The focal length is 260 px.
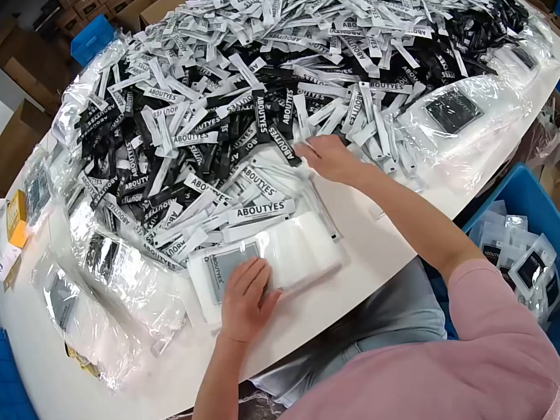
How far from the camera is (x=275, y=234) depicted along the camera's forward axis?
434mm

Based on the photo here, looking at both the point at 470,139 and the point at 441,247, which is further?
the point at 470,139

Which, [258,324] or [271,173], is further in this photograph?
[271,173]

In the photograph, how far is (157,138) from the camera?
532mm

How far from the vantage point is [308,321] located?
0.41 metres

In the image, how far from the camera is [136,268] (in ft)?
1.45

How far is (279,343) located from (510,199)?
2.665 ft

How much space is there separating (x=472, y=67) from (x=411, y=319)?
59.6 centimetres

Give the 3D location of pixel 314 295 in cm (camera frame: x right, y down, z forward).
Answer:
(5.5, 13.8, 41.0)

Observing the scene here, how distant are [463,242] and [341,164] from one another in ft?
0.71

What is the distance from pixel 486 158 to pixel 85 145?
899mm

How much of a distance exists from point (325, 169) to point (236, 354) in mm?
322

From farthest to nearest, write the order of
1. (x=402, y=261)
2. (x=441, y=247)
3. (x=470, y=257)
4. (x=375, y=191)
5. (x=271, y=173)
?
1. (x=271, y=173)
2. (x=402, y=261)
3. (x=375, y=191)
4. (x=441, y=247)
5. (x=470, y=257)

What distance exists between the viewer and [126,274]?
44.0cm

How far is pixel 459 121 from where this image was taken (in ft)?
1.29

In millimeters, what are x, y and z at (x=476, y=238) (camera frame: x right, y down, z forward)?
(584, 85, 622)

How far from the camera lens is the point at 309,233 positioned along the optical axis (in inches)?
16.73

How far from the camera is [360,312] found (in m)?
0.54

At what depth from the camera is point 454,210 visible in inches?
16.19

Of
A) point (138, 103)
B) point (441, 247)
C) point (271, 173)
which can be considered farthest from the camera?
point (138, 103)

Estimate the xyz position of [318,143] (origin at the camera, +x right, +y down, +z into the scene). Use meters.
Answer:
(0.061, -0.107, 0.416)

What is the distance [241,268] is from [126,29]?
266.1 cm
